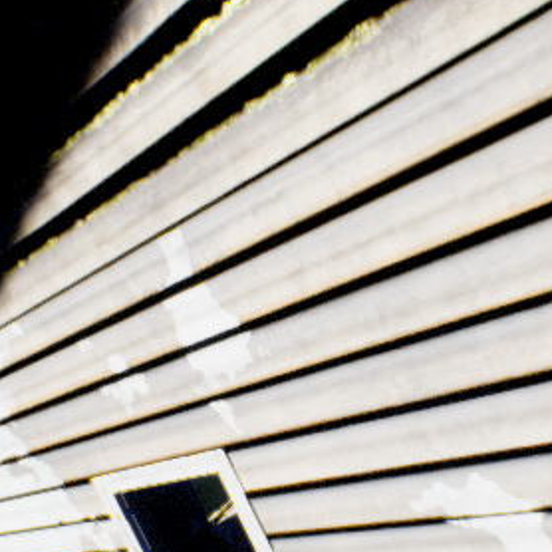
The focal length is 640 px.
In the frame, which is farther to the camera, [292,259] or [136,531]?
[136,531]

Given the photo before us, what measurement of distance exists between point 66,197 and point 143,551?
6.21 feet

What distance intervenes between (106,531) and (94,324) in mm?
1298

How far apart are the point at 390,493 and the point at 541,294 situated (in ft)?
3.16

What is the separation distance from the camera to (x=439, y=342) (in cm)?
207

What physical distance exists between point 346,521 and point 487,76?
170 cm

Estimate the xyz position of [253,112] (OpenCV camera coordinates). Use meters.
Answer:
(-0.08, -0.53, 2.23)

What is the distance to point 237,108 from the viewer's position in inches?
89.1

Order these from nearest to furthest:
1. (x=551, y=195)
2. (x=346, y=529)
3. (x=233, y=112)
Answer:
(x=551, y=195)
(x=233, y=112)
(x=346, y=529)

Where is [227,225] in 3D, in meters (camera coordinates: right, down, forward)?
(-0.18, -0.17, 2.41)

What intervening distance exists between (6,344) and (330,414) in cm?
196

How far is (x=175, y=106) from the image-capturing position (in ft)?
7.87

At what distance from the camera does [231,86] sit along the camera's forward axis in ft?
7.40

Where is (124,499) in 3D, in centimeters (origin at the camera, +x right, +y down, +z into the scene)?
(-83, 123, 332)

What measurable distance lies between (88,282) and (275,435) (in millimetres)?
1110

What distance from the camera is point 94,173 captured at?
2713 millimetres

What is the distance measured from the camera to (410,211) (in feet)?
6.62

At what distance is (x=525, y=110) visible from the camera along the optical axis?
5.84ft

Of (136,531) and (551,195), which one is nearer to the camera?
(551,195)

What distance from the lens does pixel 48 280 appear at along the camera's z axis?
3072 mm

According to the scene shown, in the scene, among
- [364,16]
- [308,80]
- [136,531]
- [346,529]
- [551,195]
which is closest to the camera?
[551,195]

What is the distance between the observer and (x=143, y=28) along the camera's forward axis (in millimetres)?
2388
